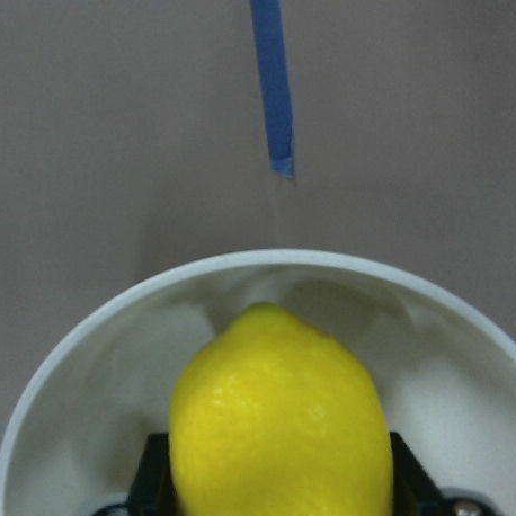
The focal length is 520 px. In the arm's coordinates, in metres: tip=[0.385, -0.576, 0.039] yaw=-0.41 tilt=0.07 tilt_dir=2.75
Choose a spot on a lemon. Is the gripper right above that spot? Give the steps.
Lemon: pixel (277, 427)
Spot straight below the gripper: (272, 459)
Error right in the image ≈ 0.002 m
Error up in the image ≈ 0.024 m
Image right, in the arm's axes = (cos(yaw), sin(yaw)) = (cos(-0.41), sin(-0.41)) = (0.917, -0.399)
Image up, in the arm's axes = (-sin(yaw), cos(yaw)) = (0.399, 0.917)
Move = error right × image right + error up × image up = 0.002 × (0.917, -0.399) + 0.024 × (0.399, 0.917) = (0.011, 0.021) m
Target = tip + move = (0.385, -0.576) + (0.011, 0.021) = (0.396, -0.555) m
Length of the move = √(0.011² + 0.021²) = 0.024 m
Lined up (within 0.02 m)? 0.024 ≥ 0.02, so no
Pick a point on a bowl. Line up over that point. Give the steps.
Bowl: pixel (96, 339)
Spot straight below the gripper: (272, 459)
Error right in the image ≈ -0.057 m
Error up in the image ≈ 0.035 m
Image right, in the arm's axes = (cos(yaw), sin(yaw)) = (cos(-0.41), sin(-0.41)) = (0.917, -0.399)
Image up, in the arm's axes = (-sin(yaw), cos(yaw)) = (0.399, 0.917)
Move = error right × image right + error up × image up = -0.057 × (0.917, -0.399) + 0.035 × (0.399, 0.917) = (-0.038, 0.055) m
Target = tip + move = (0.385, -0.576) + (-0.038, 0.055) = (0.347, -0.521) m
Length of the move = √((-0.038)² + 0.055²) = 0.067 m
Lined up before the move (within 0.02 m)? 0.067 ≥ 0.02, so no
